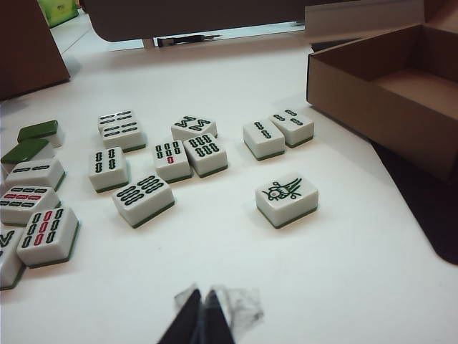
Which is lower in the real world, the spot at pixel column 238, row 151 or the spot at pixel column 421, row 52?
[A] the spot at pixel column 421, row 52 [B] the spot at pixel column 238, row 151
B
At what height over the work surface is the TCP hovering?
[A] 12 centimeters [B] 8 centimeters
A
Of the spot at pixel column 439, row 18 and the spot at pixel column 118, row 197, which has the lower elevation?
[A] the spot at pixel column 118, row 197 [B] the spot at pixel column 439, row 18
A
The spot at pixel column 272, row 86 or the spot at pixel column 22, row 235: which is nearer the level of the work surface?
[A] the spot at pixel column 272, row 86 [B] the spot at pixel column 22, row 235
A
